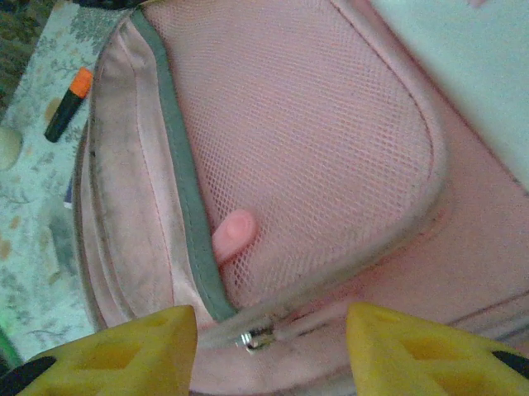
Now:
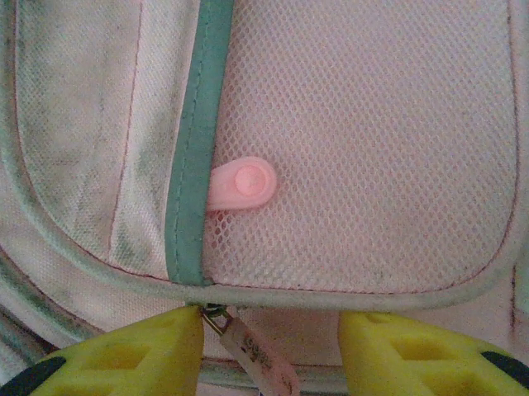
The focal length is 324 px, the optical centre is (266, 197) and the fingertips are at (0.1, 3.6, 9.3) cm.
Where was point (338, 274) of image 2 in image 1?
[323, 250]
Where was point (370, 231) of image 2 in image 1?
[331, 208]
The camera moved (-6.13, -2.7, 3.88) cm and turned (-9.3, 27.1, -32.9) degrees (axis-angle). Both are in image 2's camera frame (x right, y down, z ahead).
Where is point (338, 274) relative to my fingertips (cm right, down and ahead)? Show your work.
Same point in image 1: (323, 250)
Lens distortion: small
Without the rotation = (323, 250) rotated by (9.3, -27.1, 32.9) degrees = (150, 178)
Disparity in x = 150 - 338 = -188 px
Pixels from centre = 150 - 266 = -116 px
Depth = (focal length * move right - pixels from centre * move ahead) / disparity = (324 * (-6.13) - (-116) * 3.88) / (-188) = (-1986.12 - (-450.08)) / (-188) = -1536.04 / (-188) = 8.2 cm
Right of the camera = (x - centre x) * depth / focal length = (338 - 266) * 8.2 / 324 = 1.8 cm
Down from the camera = (y - centre y) * depth / focal length = (274 - 197) * 8.2 / 324 = 1.9 cm
From the fingertips = (right, down, depth) - fingertips = (1.8, 1.9, 8.2) - (0.1, 3.6, 9.3) = (1.7, -1.7, -1.1) cm
Would closing now pinch that exact spot? no
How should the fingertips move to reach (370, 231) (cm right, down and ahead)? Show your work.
Same point in image 1: (331, 208)
Lens distortion: small
Without the rotation = (331, 208) rotated by (9.3, -27.1, 32.9) degrees = (181, 147)
Disparity in x = 181 - 370 = -189 px
Pixels from centre = 181 - 266 = -85 px
Depth = (focal length * move right - pixels from centre * move ahead) / disparity = (324 * (-6.13) - (-85) * 3.88) / (-189) = (-1986.12 - (-329.8)) / (-189) = -1656.32 / (-189) = 8.8 cm
Right of the camera = (x - centre x) * depth / focal length = (370 - 266) * 8.8 / 324 = 2.8 cm
Down from the camera = (y - centre y) * depth / focal length = (231 - 197) * 8.8 / 324 = 0.9 cm
From the fingertips = (right, down, depth) - fingertips = (2.8, 0.9, 8.8) - (0.1, 3.6, 9.3) = (2.7, -2.7, -0.5) cm
Would closing now pinch that exact spot? no
